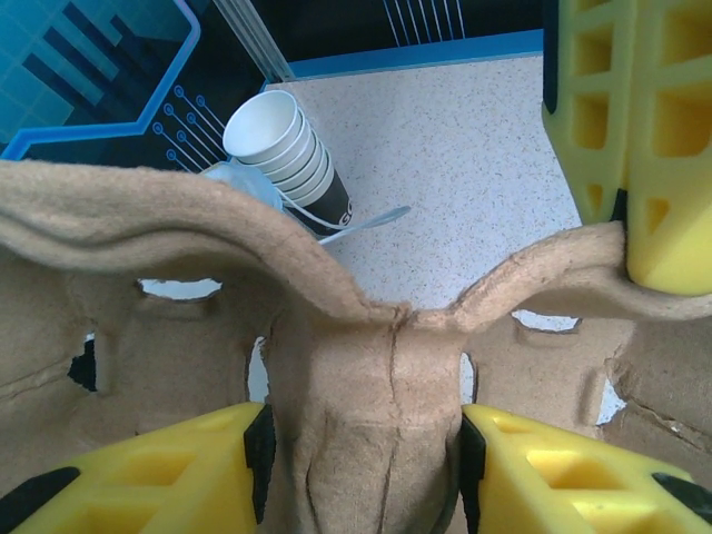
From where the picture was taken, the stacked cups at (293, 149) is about 17.3 in away.
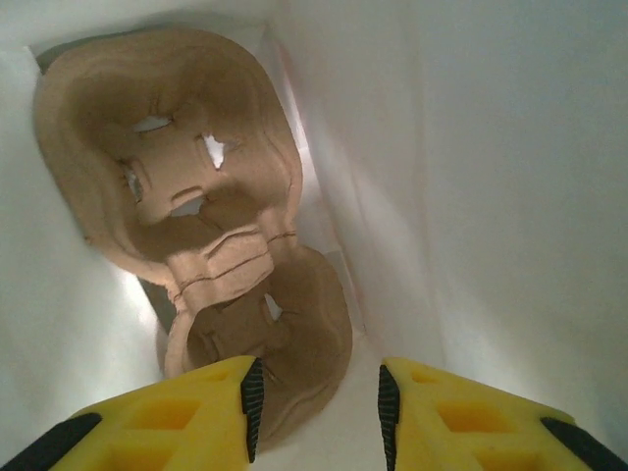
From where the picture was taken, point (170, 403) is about 2.8 in away.
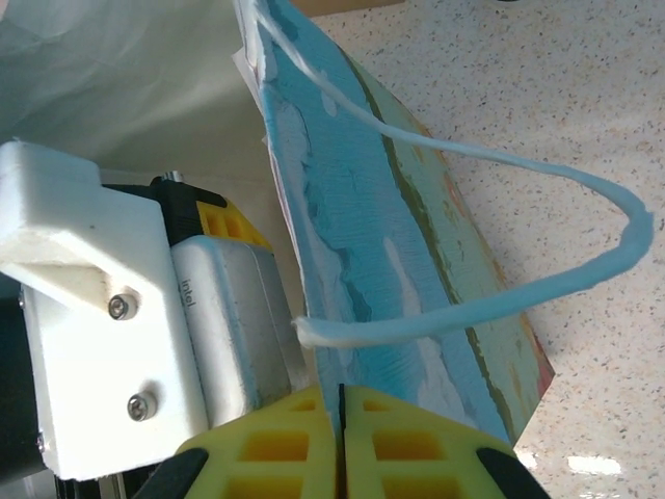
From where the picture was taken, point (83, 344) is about 3.5 in away.
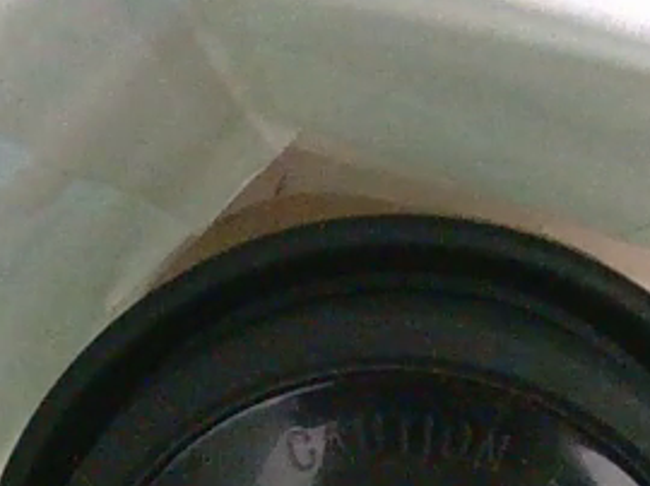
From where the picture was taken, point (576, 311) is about 3.7 in away.
